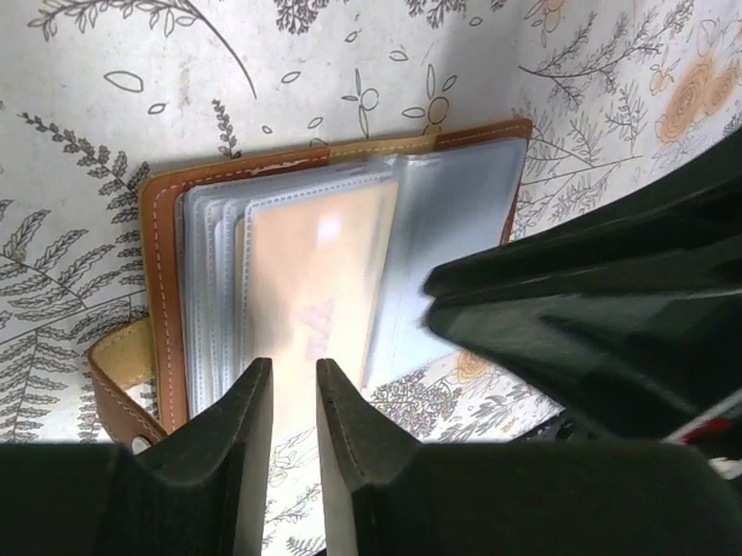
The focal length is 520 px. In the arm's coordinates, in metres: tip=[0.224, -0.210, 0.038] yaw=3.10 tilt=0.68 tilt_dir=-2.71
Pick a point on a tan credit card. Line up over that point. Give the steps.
Tan credit card: pixel (317, 242)
Where the gripper would land: (265, 333)
Gap right in the image: about 0.018 m
Gap up in the image: about 0.026 m
Image right, in the arm's axes = (cos(yaw), sin(yaw)) = (cos(3.10), sin(3.10)) = (-0.999, 0.042)
Image up, in the arm's axes = (-sin(yaw), cos(yaw)) = (-0.042, -0.999)
Move = gap right * image right + gap up * image up = 0.018 * (-0.999, 0.042) + 0.026 * (-0.042, -0.999) = (-0.019, -0.025) m
New position = tip + move = (0.224, -0.210) + (-0.019, -0.025) = (0.205, -0.235) m
Length of the move = sqrt((-0.019)^2 + (-0.025)^2) = 0.031 m
Lined up already (within 0.02 m)? 0.031 >= 0.02, so no
